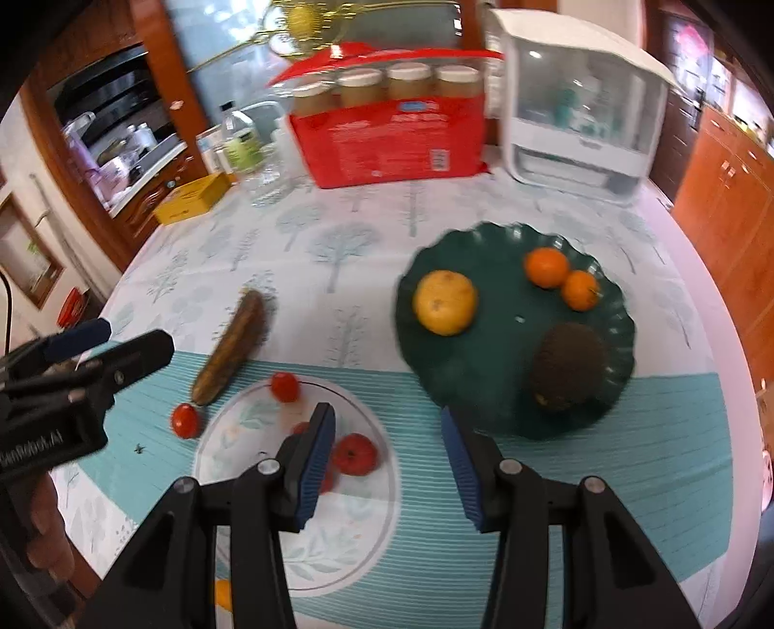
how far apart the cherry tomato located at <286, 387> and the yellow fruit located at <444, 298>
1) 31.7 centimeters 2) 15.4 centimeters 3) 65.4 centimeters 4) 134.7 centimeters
2
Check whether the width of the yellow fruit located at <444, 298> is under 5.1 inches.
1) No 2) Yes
2
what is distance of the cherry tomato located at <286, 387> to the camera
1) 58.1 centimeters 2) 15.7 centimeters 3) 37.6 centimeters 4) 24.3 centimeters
4
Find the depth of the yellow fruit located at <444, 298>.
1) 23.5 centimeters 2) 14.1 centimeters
1
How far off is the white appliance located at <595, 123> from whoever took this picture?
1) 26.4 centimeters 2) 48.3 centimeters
1
